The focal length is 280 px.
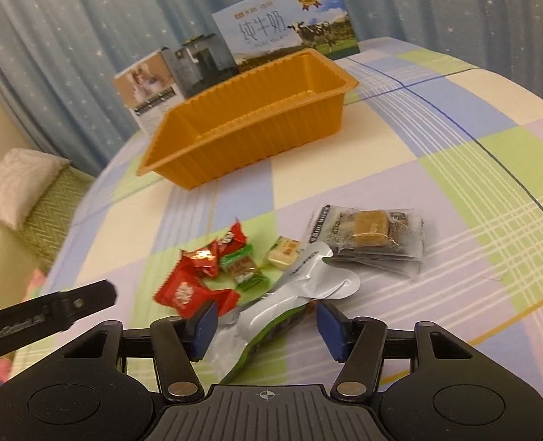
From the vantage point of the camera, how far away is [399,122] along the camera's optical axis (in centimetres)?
30.0

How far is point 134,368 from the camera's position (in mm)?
195

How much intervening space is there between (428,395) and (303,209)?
0.214 metres

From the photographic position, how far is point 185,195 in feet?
1.188

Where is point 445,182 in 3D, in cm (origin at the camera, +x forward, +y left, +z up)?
(21.3, -14.8, 3.4)

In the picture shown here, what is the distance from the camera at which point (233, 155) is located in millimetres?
329

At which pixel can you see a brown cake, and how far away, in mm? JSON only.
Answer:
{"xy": [373, 236], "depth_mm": 164}

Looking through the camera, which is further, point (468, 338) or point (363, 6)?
point (363, 6)

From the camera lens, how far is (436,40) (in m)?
0.626

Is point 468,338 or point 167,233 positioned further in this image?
point 167,233

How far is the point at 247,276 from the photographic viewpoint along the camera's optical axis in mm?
205

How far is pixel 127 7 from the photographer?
69.9 centimetres

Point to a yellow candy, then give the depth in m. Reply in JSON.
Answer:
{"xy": [285, 253], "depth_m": 0.211}

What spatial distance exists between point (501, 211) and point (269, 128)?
241 mm

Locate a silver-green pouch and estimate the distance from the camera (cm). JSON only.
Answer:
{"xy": [287, 309], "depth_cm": 16.1}

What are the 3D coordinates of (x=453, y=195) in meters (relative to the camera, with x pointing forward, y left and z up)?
(0.200, -0.148, 0.022)

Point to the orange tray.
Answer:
(244, 121)

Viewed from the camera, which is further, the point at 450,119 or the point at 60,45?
the point at 60,45

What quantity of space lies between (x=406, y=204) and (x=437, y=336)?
15.8 centimetres

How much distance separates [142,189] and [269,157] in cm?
22.6

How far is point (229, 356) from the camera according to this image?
15.7cm
